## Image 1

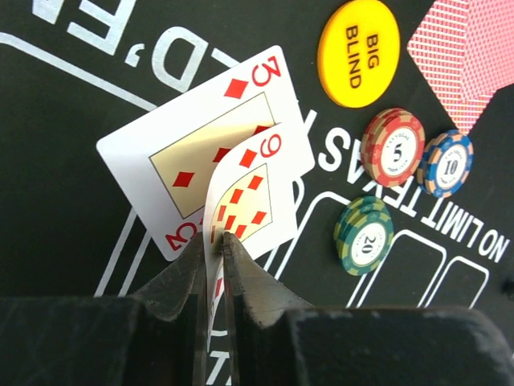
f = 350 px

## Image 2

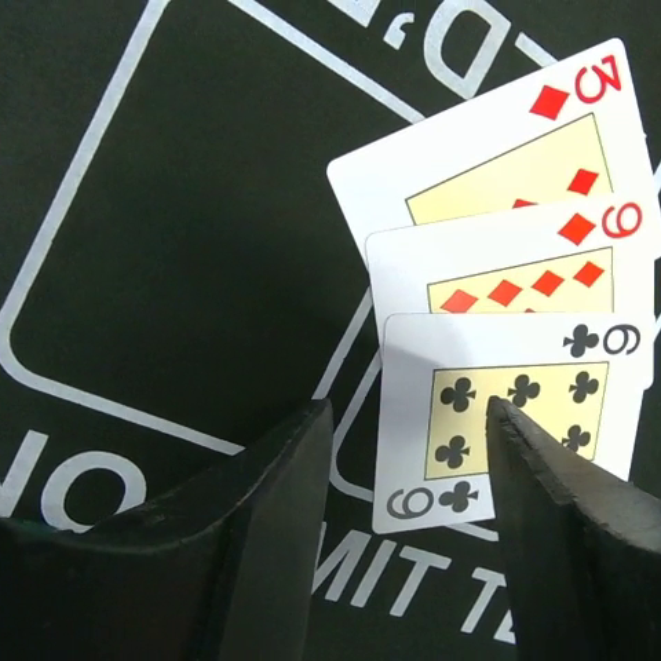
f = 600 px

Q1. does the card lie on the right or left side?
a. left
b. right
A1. b

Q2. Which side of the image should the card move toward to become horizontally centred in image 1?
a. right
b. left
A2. a

